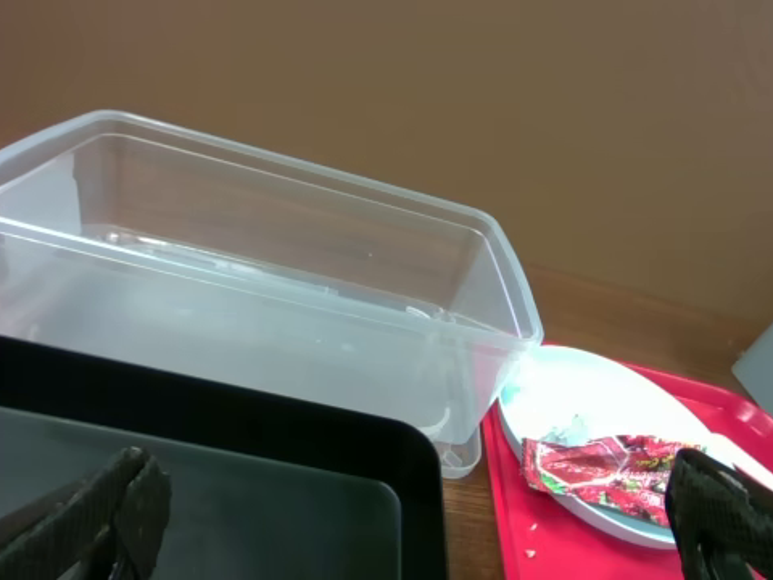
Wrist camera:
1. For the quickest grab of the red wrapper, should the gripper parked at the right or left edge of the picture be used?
right
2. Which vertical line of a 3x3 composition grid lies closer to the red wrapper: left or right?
right
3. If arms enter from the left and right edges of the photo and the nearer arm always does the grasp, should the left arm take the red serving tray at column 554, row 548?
no
